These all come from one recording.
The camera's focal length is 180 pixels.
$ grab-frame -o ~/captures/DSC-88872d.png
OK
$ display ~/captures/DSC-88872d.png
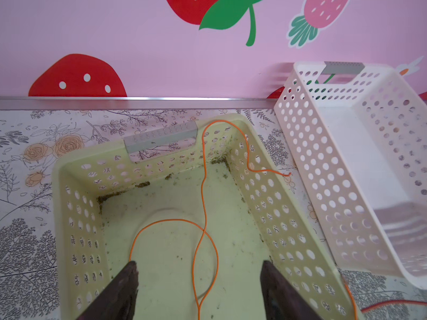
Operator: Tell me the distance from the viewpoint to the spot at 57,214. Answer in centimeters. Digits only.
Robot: 13.9
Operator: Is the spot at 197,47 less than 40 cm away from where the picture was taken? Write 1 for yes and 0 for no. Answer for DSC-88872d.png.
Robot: 1
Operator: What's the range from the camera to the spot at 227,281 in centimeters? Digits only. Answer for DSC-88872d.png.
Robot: 20.9
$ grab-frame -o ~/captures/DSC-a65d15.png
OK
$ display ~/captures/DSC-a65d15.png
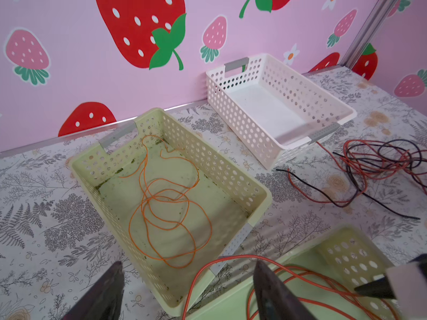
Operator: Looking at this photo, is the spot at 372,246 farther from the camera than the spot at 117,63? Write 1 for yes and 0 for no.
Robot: 0
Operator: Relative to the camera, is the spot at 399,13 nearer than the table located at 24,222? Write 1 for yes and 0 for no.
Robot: 0
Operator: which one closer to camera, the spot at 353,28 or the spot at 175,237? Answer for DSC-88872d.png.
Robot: spot at 175,237
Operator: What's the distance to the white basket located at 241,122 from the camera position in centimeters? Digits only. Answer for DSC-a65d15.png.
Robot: 42.7
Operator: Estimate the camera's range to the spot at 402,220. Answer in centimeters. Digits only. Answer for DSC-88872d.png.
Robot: 30.7
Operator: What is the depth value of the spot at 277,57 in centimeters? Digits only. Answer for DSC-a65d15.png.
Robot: 60.1
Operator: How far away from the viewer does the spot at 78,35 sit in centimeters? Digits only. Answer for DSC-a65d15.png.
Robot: 33.2
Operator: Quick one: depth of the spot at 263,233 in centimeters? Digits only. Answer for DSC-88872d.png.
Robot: 24.0
